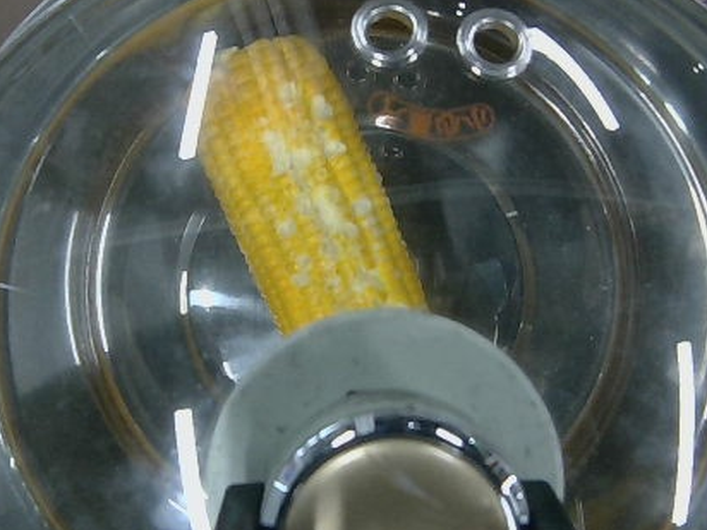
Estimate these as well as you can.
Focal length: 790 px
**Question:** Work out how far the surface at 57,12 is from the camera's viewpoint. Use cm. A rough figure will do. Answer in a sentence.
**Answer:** The estimated depth of the surface at 57,12 from the camera is 19 cm.

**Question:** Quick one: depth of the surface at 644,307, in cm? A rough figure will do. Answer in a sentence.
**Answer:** Along the camera's viewing axis, the surface at 644,307 is 26 cm out.

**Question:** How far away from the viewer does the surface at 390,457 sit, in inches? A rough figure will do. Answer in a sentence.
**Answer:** From the viewpoint of this photo, the surface at 390,457 is 5 in away.

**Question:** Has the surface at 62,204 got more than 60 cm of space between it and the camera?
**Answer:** No

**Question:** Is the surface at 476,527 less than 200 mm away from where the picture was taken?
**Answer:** Yes

